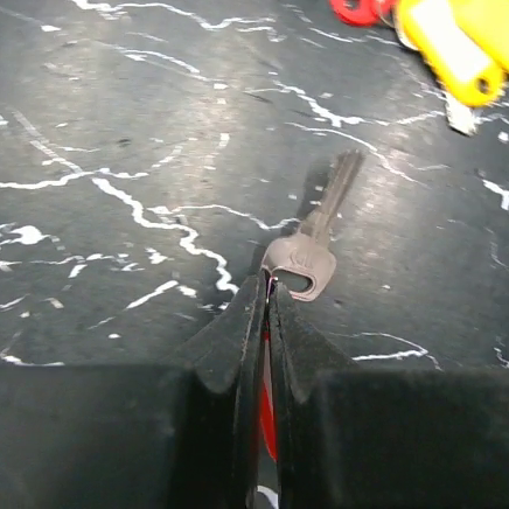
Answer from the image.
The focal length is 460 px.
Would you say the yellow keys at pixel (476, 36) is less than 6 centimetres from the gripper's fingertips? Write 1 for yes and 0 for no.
0

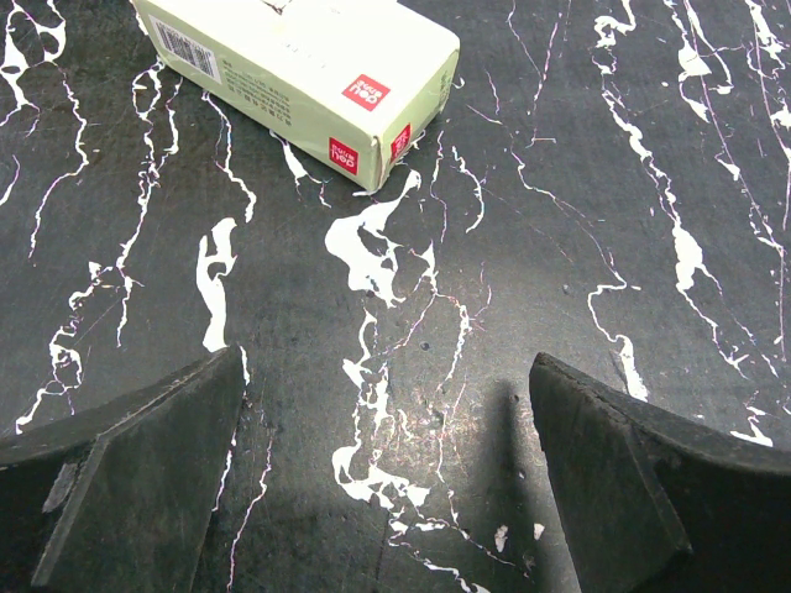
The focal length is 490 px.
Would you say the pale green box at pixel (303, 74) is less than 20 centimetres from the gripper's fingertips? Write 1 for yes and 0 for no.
1

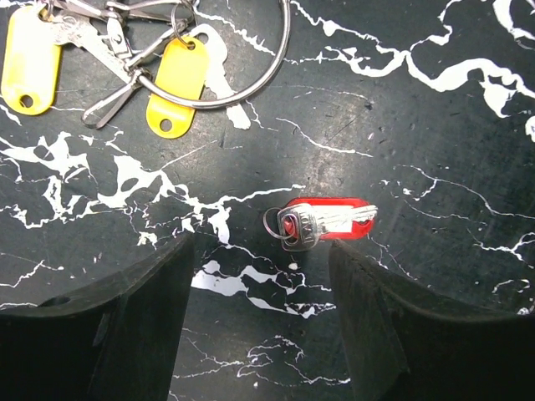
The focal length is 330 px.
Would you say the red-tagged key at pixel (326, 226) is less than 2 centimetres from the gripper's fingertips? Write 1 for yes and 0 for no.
0

